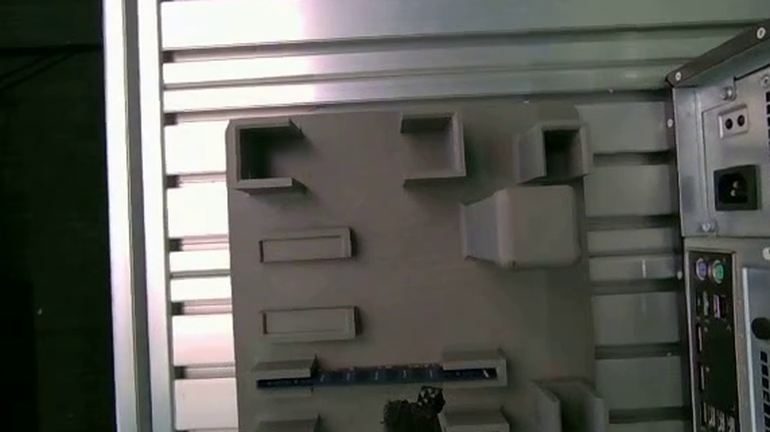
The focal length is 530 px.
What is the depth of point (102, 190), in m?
1.155
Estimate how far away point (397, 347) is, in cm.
32.2
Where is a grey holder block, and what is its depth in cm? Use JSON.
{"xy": [527, 225], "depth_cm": 18.5}
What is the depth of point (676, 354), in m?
0.327
